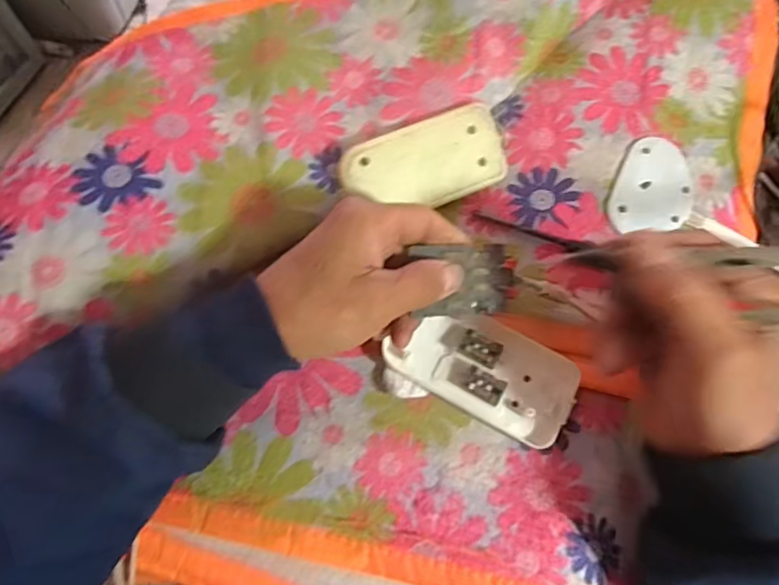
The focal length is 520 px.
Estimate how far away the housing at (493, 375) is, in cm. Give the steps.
Opposite edges: (384, 337), (560, 431)
True size ≈ 12.4 cm
Size in the image = √((560 − 384)² + (431 − 337)²) = 200 px
Distance from the camera = focal length × true size / size in the image = 520 × 12.4 / 200 = 32.2 cm
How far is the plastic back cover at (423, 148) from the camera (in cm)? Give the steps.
Opposite edges: (346, 191), (501, 135)
True size ≈ 11.3 cm
Size in the image = √((501 − 346)² + (191 − 135)²) = 165 px
Distance from the camera = focal length × true size / size in the image = 520 × 11.3 / 165 = 35.6 cm
